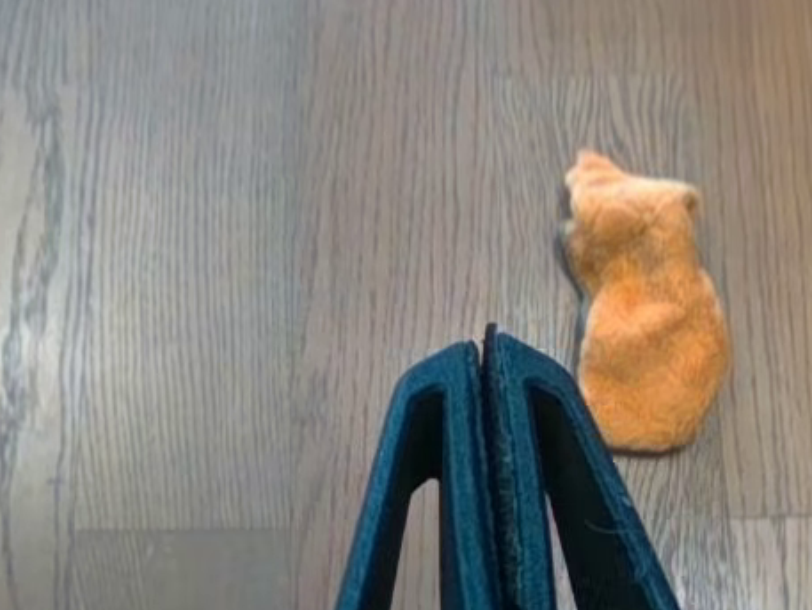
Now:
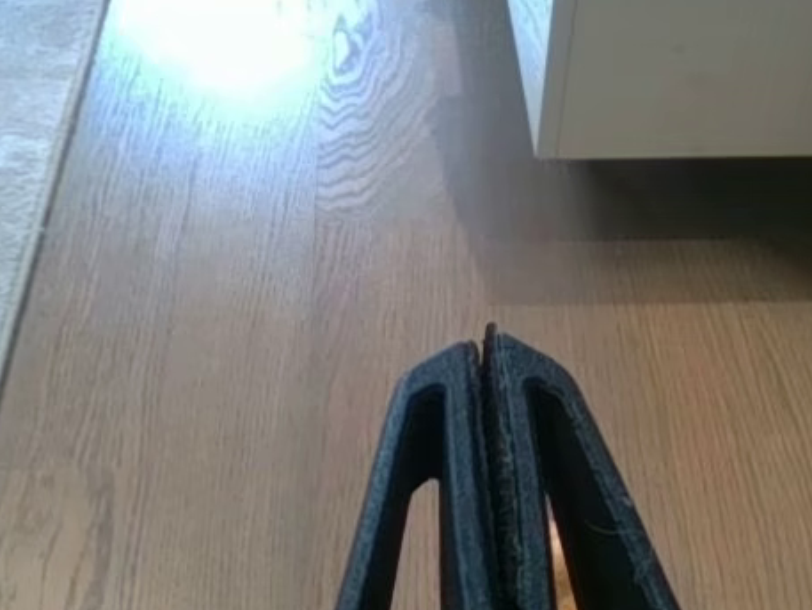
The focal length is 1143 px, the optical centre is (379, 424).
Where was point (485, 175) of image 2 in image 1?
out of view
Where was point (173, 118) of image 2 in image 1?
out of view
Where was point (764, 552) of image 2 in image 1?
out of view
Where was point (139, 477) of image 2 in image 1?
[89, 97]
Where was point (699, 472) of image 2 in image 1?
[785, 86]
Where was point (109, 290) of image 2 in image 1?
out of view
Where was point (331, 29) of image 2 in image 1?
out of view
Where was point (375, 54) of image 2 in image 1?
out of view
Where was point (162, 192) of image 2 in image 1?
out of view
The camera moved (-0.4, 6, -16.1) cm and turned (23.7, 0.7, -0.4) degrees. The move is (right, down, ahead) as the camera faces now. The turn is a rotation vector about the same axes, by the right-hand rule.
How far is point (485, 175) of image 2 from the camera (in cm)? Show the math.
Match in image 1: out of view, so can't triangulate
Depth by eye ≈ 119.4 cm
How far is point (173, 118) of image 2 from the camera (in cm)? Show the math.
Match in image 1: out of view, so can't triangulate
Depth by eye ≈ 125.7 cm
